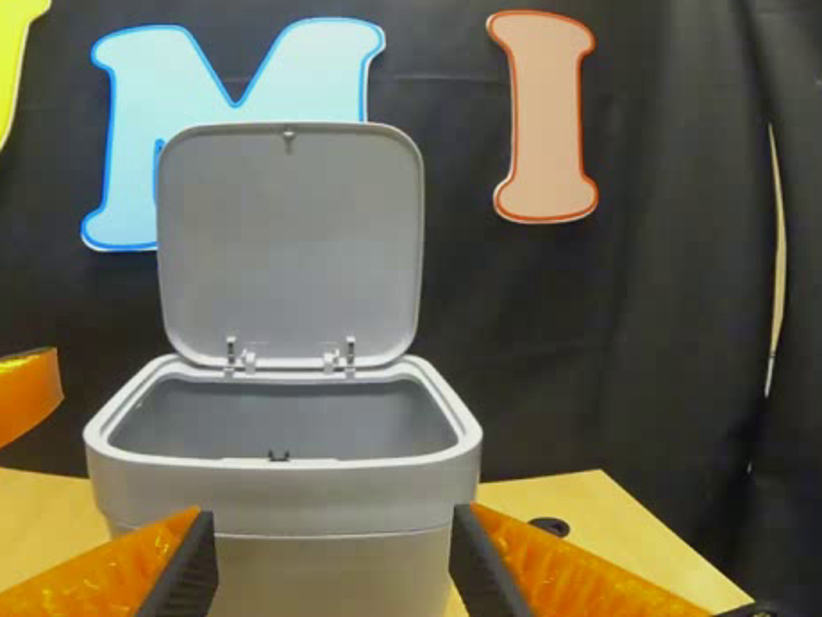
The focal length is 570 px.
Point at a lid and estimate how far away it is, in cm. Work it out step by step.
Location: (292, 195)
Edges: (158, 246), (422, 246)
Apparent size = 422 - 158 = 264 px
True size ≈ 18.5 cm
Depth = focal length · true size / apparent size = 570 · 18.5 / 264 = 39.9 cm
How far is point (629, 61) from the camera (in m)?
0.614
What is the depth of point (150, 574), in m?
0.107
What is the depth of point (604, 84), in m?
0.616
